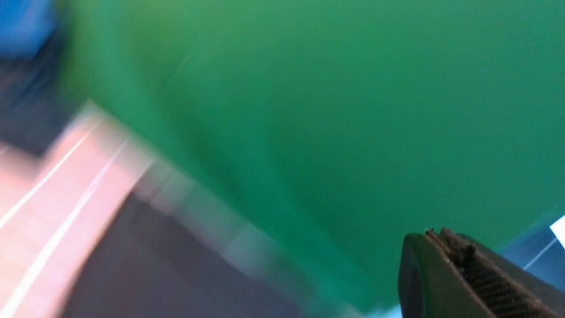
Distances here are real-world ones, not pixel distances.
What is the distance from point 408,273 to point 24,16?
56.3 cm

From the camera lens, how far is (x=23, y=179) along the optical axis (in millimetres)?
444

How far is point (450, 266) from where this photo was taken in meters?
0.096

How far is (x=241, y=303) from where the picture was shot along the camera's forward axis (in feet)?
1.912

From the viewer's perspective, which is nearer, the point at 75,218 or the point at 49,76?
the point at 75,218

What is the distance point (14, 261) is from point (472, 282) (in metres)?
0.406

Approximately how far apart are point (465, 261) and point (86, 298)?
402 millimetres

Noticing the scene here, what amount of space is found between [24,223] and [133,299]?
0.457 feet

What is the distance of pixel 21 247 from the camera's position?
384mm

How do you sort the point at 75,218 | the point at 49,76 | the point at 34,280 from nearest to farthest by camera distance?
the point at 34,280 < the point at 75,218 < the point at 49,76

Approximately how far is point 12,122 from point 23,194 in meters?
0.108

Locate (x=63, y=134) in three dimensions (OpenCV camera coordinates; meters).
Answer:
(-0.302, -0.040, 0.547)

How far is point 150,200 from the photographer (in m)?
0.609

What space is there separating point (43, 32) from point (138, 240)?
30.3 centimetres

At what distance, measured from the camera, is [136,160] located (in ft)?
2.107

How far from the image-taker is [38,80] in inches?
21.51

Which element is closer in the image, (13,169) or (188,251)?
(13,169)

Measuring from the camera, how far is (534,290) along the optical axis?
0.301ft

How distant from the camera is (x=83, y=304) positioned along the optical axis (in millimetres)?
392

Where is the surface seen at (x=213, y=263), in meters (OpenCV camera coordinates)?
(-0.111, 0.153, 0.616)

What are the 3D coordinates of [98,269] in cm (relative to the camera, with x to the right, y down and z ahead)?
(-20.5, 11.5, 44.0)

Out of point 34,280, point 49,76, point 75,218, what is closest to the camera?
point 34,280
